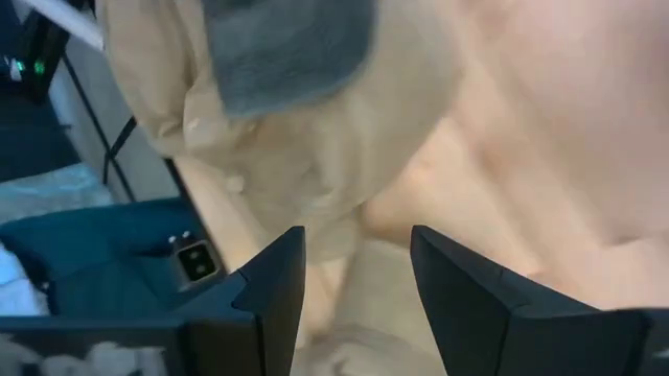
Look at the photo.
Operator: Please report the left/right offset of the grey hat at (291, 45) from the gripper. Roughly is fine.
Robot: 4 cm left
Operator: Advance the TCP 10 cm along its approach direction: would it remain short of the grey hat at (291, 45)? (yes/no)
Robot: yes
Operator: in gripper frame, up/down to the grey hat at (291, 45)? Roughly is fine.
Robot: 7 cm up
